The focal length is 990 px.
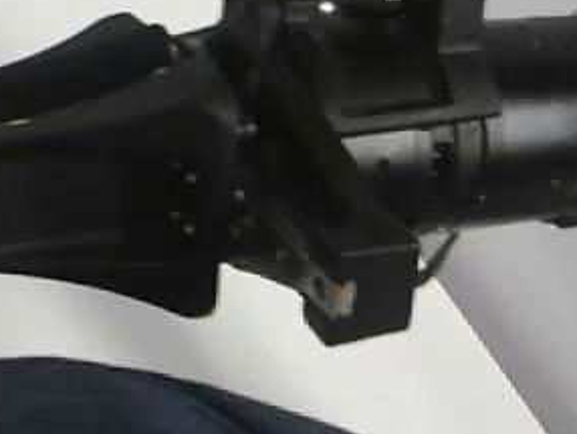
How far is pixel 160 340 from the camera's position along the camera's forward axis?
0.509m

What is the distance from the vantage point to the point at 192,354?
519 mm

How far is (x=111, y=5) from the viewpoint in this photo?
66.0cm

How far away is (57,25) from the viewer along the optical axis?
1.984 feet

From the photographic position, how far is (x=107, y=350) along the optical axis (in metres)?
0.481

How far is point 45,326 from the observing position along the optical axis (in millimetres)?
462
